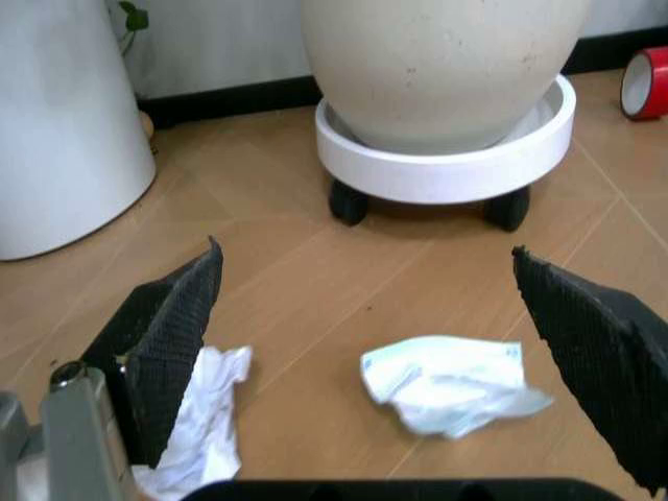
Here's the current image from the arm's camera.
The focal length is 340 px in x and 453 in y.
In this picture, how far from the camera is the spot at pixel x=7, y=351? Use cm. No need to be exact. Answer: ~47 cm
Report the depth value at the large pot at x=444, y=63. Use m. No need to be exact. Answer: ~0.38 m
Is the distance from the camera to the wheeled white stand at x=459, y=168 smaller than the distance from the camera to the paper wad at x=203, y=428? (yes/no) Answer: no
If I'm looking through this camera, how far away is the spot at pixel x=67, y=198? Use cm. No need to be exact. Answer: ~60 cm
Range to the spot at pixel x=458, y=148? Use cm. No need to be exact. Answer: ~44 cm
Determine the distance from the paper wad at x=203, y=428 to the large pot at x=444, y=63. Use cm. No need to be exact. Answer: ~39 cm
